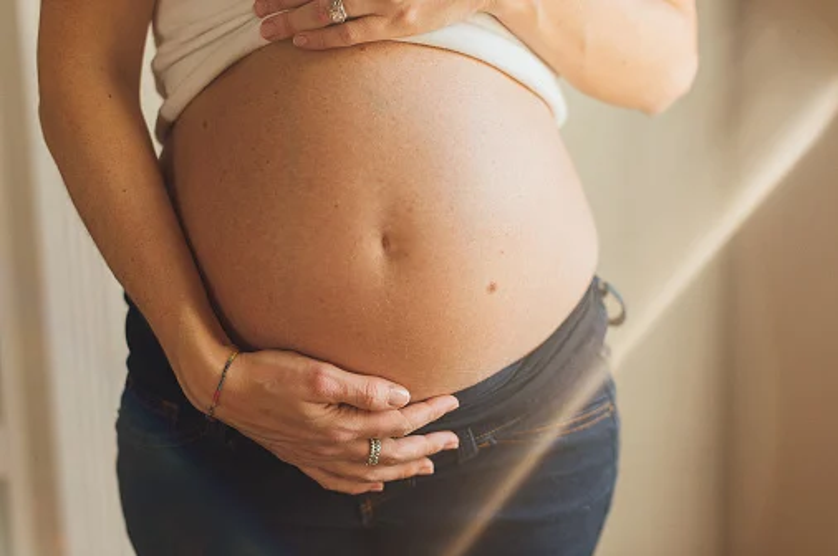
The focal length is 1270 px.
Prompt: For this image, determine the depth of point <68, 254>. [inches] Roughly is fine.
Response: 47 inches

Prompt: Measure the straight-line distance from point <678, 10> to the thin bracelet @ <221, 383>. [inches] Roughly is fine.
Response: 17 inches

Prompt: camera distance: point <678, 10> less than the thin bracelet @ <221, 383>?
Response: no

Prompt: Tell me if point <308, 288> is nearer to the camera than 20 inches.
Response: no

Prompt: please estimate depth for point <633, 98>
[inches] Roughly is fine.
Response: 37 inches

